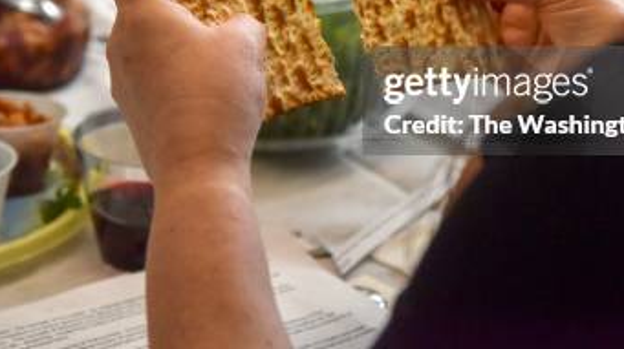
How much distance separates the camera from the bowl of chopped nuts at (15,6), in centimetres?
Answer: 140.6 centimetres
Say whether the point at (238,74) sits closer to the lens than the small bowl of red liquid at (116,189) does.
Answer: yes
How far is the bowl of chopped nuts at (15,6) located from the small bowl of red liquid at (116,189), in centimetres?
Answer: 22.2 centimetres
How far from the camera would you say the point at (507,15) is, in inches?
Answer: 47.6 inches
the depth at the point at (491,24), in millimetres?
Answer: 1187 millimetres
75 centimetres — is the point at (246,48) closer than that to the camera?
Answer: no
